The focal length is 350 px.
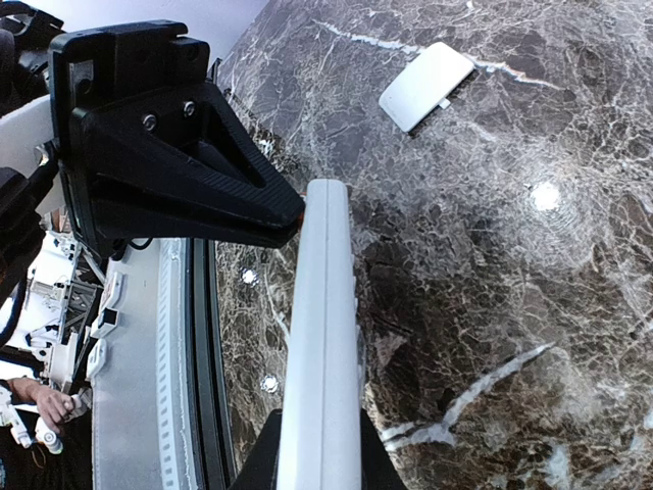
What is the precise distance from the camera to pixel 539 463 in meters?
0.076

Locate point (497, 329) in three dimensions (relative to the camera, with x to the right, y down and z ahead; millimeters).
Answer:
(59, 28, 103)

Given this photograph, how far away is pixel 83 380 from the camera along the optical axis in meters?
0.714

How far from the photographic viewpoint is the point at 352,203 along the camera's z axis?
0.176 metres

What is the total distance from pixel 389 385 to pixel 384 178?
3.73 inches

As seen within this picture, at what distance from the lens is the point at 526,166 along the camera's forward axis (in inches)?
4.35

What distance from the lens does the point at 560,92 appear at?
105mm

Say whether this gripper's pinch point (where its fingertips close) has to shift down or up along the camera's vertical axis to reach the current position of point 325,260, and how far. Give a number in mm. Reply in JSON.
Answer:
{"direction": "up", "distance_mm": 48}

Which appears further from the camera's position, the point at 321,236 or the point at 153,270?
the point at 153,270

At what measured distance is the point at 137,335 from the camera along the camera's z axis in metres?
0.389

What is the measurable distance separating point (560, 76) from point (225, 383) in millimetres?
248

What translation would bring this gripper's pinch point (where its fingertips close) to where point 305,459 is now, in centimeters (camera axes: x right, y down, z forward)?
(-0.3, -1.2, -3.6)

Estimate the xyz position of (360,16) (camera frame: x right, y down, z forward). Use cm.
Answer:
(3.5, -18.2, 23.6)

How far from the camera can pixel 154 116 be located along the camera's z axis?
11.6cm

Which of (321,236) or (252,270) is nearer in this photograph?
(321,236)

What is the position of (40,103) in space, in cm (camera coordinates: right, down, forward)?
(-10.6, -5.4, 9.7)

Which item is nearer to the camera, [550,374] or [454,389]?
[550,374]

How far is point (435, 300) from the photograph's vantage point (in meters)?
0.124

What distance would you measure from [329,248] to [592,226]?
0.086 metres

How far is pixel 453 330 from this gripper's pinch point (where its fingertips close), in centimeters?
5.7

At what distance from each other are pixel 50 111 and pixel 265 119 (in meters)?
0.211

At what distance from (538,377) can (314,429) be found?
72mm

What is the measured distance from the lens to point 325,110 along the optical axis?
225mm

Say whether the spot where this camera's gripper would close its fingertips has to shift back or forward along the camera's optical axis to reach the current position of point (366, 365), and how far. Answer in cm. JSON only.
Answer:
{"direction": "forward", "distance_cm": 4.4}

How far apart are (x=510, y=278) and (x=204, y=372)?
0.213 m

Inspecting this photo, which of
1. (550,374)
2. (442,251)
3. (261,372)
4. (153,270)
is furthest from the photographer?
(153,270)

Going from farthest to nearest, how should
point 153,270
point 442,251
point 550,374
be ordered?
1. point 153,270
2. point 442,251
3. point 550,374
